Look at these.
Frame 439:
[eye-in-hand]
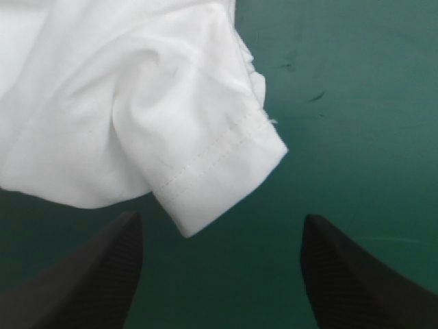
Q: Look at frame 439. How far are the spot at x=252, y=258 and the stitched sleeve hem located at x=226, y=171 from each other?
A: Approximately 8.5 cm
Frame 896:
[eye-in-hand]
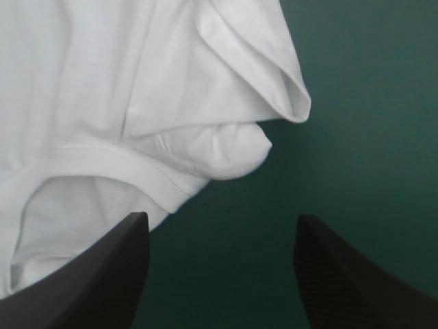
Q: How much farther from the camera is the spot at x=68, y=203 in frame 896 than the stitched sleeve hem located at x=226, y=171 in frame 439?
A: 12.0 cm
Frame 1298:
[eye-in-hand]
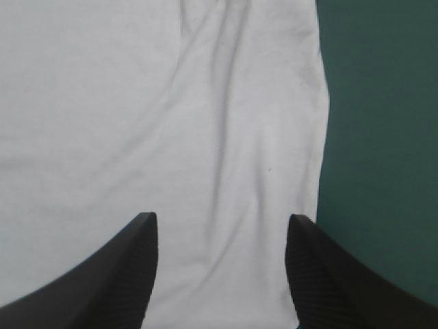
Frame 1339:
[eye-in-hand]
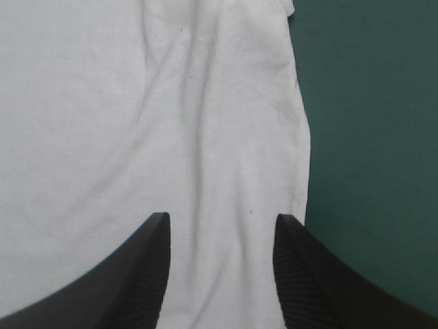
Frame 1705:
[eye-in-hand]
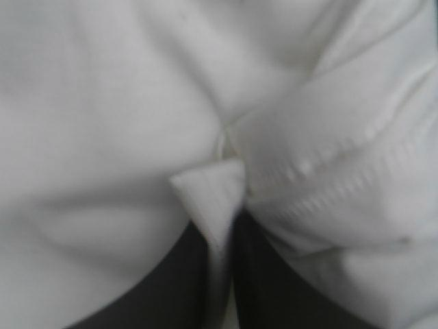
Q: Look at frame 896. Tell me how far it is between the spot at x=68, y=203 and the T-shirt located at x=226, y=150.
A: Approximately 12.5 cm
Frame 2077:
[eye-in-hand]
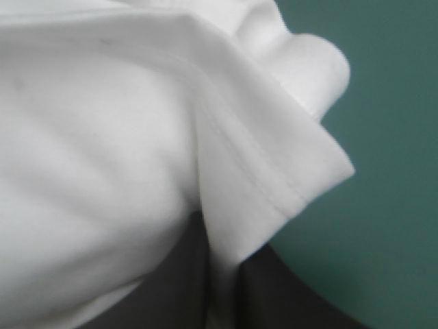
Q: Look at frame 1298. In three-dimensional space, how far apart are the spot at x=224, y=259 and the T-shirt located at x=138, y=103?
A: Approximately 16.0 cm
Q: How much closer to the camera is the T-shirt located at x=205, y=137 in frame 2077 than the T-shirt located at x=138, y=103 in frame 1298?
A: 20.1 cm
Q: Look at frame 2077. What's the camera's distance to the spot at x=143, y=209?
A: Approximately 11.4 cm
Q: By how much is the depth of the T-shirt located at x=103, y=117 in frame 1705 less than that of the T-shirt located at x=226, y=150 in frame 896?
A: 11.7 cm
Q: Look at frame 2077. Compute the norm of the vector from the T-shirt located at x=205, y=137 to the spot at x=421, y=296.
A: Approximately 10.2 cm
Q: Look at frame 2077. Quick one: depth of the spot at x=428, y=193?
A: Approximately 13.4 cm
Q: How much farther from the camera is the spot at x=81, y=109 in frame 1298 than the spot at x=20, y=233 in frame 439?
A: 13.0 cm
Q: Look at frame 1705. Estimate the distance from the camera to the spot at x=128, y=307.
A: Approximately 6.6 cm
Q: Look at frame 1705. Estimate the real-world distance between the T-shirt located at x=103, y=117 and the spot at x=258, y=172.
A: Approximately 5.8 cm
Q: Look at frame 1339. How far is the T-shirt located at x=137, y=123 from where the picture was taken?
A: Approximately 28.6 cm
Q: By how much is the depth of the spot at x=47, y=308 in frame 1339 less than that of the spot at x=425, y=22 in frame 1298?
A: 20.7 cm
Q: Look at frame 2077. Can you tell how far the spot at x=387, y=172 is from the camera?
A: Approximately 13.5 cm
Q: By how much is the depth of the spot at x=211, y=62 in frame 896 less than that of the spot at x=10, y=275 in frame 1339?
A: 6.9 cm
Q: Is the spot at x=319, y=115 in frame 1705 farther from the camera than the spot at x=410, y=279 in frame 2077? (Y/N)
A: N
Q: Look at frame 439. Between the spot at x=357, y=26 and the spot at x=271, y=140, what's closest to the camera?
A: The spot at x=271, y=140
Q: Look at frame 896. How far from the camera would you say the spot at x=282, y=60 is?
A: Approximately 22.2 cm
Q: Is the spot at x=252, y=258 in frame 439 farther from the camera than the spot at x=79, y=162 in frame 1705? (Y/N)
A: Y
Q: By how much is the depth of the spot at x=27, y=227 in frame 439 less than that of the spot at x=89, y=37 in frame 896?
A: 4.0 cm
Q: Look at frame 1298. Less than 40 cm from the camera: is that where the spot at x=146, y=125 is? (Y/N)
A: Y
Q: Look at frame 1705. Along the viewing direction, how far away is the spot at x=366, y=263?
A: Approximately 11.4 cm
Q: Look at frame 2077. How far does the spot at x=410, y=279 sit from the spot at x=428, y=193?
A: Approximately 3.4 cm
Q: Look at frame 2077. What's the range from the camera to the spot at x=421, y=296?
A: Approximately 12.9 cm
